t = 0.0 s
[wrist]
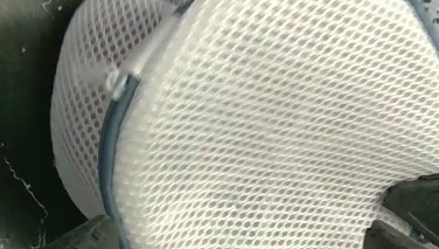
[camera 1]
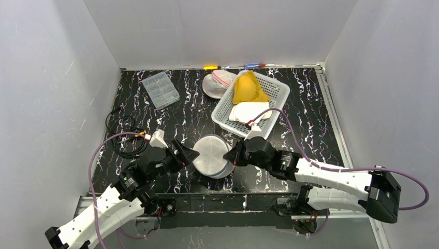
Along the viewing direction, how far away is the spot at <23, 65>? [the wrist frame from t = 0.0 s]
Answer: approx. 25.0 cm
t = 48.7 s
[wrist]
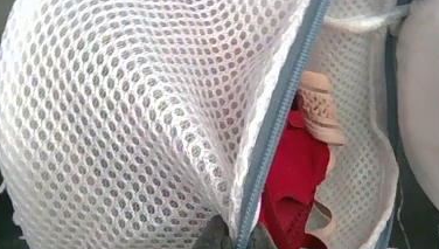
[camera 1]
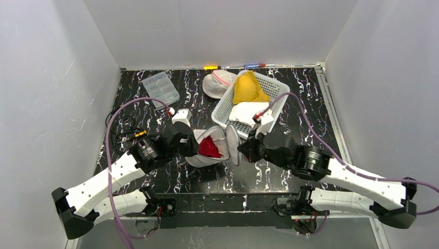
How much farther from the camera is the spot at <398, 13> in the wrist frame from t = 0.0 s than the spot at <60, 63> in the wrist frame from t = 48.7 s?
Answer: 4.2 cm
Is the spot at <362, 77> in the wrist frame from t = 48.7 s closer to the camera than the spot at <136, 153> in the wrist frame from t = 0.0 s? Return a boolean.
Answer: false
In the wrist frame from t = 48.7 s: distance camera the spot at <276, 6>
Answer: approx. 15.3 cm
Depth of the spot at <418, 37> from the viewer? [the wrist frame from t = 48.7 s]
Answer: approx. 20.4 cm
